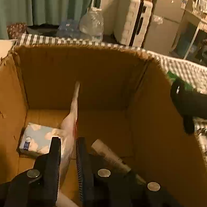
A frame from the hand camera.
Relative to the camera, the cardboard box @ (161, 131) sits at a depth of 22.2 centimeters.
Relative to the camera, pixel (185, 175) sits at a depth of 16.3 centimeters.
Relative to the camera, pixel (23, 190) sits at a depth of 6.1 centimeters.
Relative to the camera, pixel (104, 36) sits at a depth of 194.3 centimeters.
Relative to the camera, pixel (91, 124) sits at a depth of 30.6 centimeters.
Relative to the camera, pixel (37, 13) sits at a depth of 169.8 centimeters.
